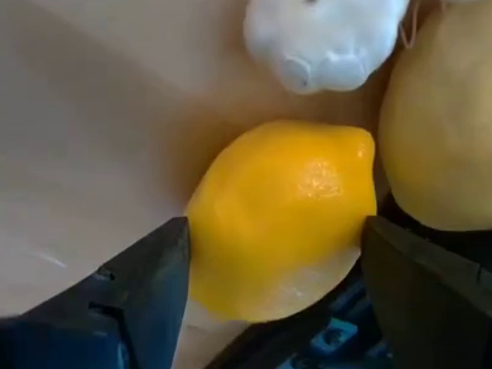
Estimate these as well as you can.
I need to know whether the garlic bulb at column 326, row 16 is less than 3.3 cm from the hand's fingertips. nope
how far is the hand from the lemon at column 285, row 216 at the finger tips The fingertips are 0.8 cm from the lemon at column 285, row 216.
